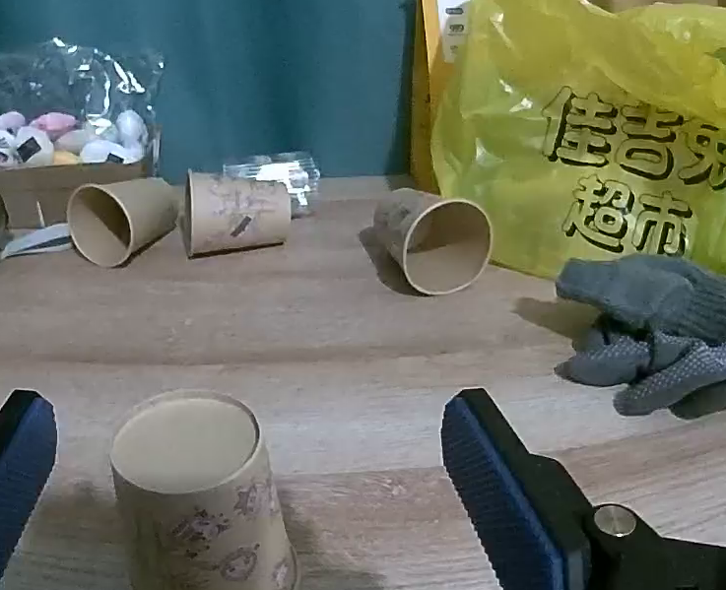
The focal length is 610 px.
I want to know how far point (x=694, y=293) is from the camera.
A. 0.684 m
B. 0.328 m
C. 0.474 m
B
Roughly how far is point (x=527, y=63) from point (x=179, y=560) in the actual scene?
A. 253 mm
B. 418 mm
B
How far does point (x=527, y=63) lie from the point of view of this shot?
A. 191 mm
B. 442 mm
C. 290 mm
B
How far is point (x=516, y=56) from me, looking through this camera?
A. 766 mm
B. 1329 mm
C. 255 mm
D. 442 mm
D
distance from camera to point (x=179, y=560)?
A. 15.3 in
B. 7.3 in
B
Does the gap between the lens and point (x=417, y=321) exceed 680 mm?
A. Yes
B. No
B
